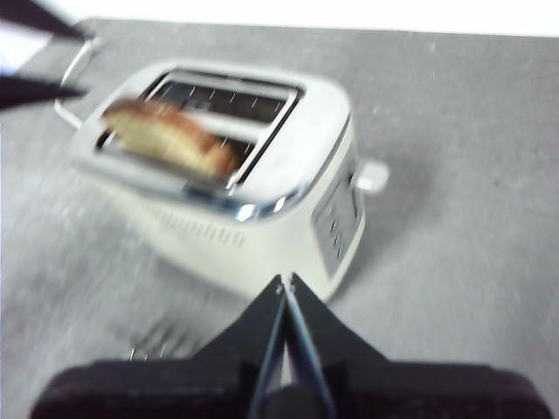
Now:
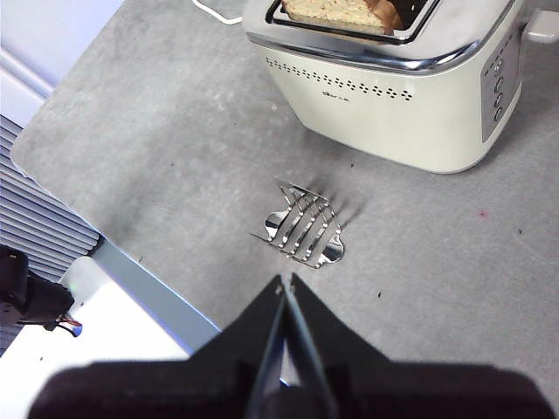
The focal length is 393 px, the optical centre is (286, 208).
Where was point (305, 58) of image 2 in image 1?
[138, 195]
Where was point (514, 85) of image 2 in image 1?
[353, 224]
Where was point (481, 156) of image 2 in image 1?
[332, 291]
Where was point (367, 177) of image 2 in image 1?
[222, 312]
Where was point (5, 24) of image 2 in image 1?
out of view
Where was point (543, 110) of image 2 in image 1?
[387, 242]
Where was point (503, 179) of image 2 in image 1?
[355, 314]
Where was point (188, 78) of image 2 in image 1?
[35, 192]
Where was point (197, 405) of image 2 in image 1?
on the gripper
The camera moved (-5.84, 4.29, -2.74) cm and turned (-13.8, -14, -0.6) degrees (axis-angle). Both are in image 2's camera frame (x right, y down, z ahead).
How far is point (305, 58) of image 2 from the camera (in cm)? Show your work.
In image 1: (138, 195)
Lens distortion: small
Corrected for the turn = (138, 195) rotated by (13.8, 14, 0.6) degrees = (238, 100)
Shift in x = 238 - 305 = -67 px
Pixels from centre = 238 - 286 = -48 px
Depth = (focal length * move right - pixels from centre * move ahead) / shift = (393 * (-5.84) - (-48) * (-2.74)) / (-67) = (-2295.12 - 131.52) / (-67) = -2426.64 / (-67) = 36.2 cm
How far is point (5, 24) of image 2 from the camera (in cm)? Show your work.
In image 1: out of view, so can't triangulate
Depth by eye ≈ 116.1 cm
